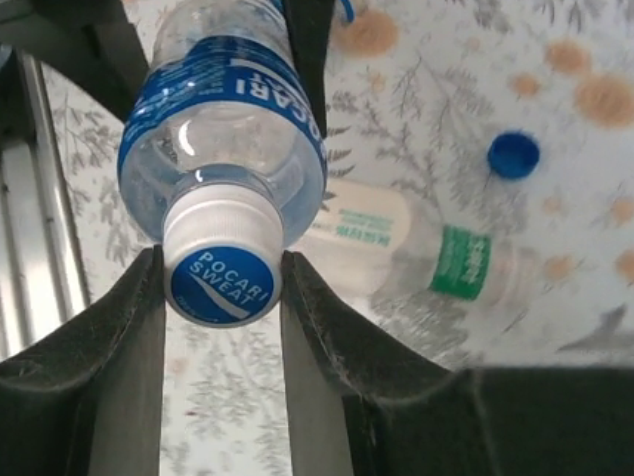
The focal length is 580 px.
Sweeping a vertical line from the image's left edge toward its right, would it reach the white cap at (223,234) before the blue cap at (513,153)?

yes

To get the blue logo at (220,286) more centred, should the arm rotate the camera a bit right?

no

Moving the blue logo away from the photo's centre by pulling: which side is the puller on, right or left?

left

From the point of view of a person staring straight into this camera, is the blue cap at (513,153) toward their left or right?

left

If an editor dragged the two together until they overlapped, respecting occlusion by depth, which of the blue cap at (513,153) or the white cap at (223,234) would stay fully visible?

the white cap

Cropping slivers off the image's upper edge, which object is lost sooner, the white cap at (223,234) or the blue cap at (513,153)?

the blue cap

